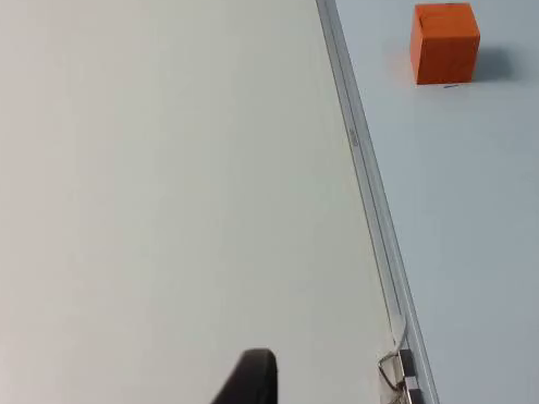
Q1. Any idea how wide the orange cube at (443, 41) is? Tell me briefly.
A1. roughly 58 mm

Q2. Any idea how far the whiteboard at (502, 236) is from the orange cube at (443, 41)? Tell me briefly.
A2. 182 mm or so.

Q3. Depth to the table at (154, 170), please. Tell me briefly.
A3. Somewhere near 534 mm.

